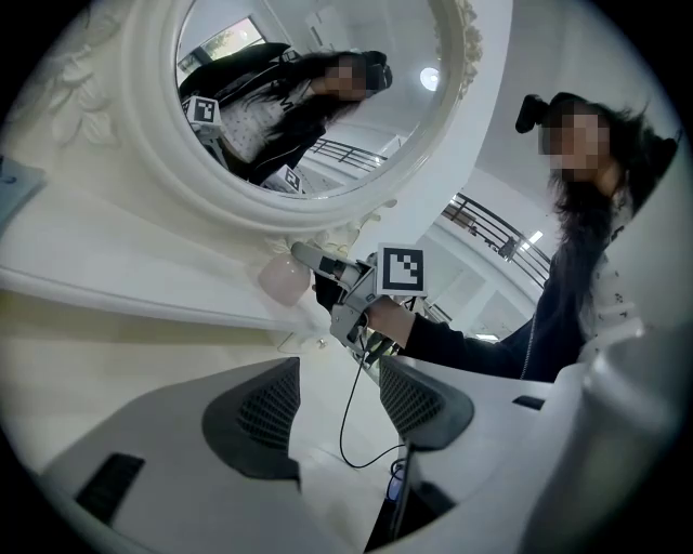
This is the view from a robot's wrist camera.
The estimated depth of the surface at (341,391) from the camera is 12.6 in.
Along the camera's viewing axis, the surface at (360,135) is 158.1 in out.
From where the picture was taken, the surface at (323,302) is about 10.3 in away.
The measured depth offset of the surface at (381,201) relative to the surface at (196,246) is 7.3 in.
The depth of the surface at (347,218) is 12.1 in.
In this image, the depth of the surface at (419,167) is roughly 13.3 in.
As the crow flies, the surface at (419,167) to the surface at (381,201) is 5.6 in.
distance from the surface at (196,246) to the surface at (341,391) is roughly 14.9 in
